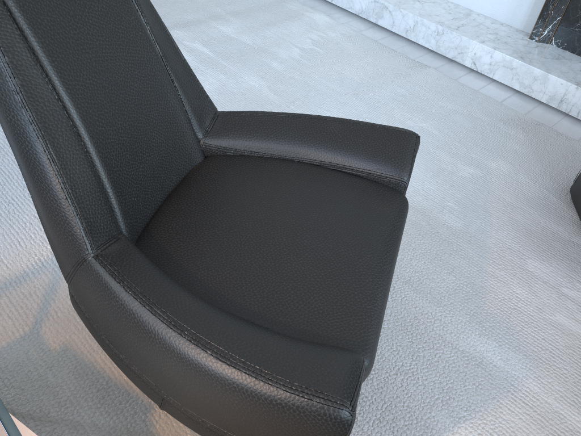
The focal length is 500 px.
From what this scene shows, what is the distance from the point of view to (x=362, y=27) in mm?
2887

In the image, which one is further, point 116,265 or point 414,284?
point 414,284

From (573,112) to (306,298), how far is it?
1.97 m

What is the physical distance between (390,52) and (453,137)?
2.53 feet

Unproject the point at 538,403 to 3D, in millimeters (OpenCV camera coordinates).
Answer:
(608, 504, 1231)

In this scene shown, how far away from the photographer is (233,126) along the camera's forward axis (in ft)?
4.16

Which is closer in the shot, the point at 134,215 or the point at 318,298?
the point at 318,298

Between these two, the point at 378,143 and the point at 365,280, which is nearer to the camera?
the point at 365,280

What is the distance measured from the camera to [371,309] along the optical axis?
96cm

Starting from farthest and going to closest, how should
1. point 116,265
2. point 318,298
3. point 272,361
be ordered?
1. point 318,298
2. point 116,265
3. point 272,361

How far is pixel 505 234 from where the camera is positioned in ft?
5.58

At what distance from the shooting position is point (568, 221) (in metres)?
1.79

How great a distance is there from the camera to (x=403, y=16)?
2757 mm

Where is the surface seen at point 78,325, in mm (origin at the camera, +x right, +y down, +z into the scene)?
(-530, 318, 1258)

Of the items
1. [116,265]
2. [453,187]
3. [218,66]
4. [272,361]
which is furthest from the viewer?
[218,66]

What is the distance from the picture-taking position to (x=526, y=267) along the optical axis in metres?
1.59

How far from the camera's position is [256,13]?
2.84 metres

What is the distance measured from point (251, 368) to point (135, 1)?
2.50 feet

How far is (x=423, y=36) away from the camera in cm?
272

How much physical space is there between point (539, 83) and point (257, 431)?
2212 millimetres

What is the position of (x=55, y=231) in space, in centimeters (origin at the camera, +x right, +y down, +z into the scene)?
(-42, 6, 90)

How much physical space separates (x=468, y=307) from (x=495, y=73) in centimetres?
152

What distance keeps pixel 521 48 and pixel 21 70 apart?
2414 mm
